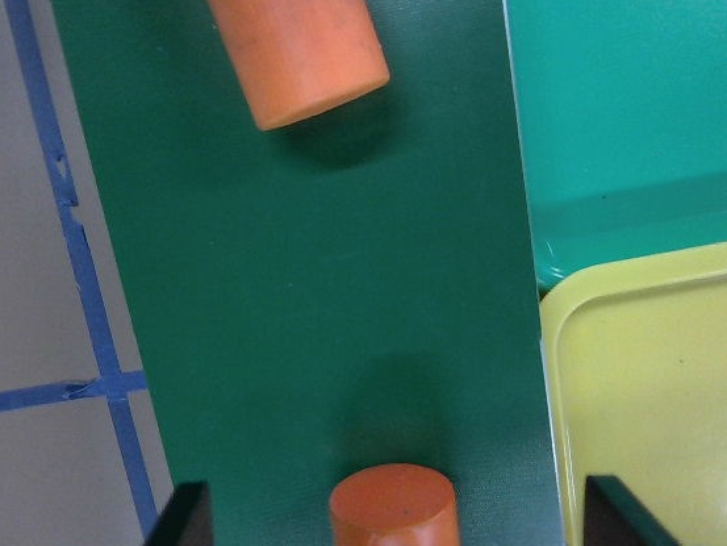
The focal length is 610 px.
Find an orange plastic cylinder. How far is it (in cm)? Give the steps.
Location: (393, 512)
Edge pixels: (333, 526), (456, 526)
Size in the image = 456 - 333 = 123 px
Physical size ~ 4.3 cm
Depth = focal length * physical size / size in the image = 610 * 4.3 / 123 = 21.3 cm
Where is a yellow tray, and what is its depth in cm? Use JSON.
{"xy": [656, 337], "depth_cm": 30.5}
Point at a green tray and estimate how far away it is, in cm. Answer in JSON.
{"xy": [639, 54], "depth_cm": 27.9}
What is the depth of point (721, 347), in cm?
30.8
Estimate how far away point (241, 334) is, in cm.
22.5
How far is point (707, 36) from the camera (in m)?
0.278
